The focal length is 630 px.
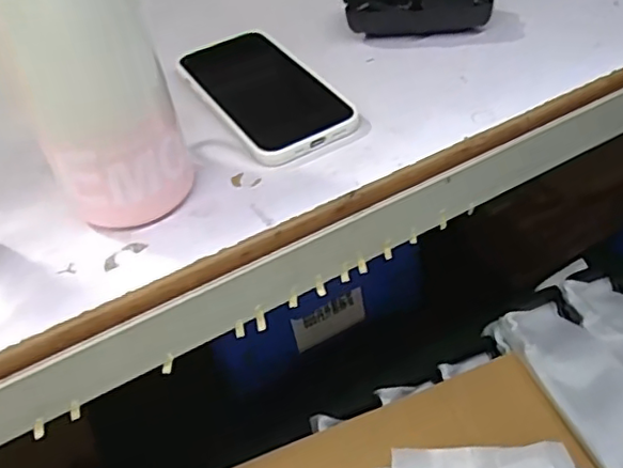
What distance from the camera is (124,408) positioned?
0.767m

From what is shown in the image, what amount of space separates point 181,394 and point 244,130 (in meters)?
0.473

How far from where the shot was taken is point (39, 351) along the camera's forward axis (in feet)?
1.054

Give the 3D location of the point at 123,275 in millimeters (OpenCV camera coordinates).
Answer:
(-100, 22, 345)

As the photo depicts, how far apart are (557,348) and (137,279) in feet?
1.775

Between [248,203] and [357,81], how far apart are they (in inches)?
5.46

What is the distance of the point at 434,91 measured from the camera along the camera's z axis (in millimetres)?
431

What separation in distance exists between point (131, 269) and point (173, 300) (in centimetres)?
2.8

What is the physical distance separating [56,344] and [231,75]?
0.748ft

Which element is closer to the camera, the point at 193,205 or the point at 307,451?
the point at 193,205

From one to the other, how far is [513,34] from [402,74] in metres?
0.099

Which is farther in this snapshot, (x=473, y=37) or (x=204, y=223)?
(x=473, y=37)

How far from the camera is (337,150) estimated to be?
0.398 meters

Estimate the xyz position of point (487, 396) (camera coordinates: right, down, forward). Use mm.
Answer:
(206, 190, 723)

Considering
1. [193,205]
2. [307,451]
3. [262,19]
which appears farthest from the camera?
[307,451]

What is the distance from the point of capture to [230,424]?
0.797 meters

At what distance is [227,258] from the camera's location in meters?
0.348

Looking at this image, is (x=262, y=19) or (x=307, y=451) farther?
(x=307, y=451)

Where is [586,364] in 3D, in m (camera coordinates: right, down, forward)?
(0.311, 0.148, 0.693)

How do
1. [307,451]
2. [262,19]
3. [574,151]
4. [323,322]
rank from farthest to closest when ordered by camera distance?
[323,322] > [307,451] > [262,19] > [574,151]

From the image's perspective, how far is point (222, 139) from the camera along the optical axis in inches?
16.49

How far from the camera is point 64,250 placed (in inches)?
14.39

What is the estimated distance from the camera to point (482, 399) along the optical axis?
2.371ft
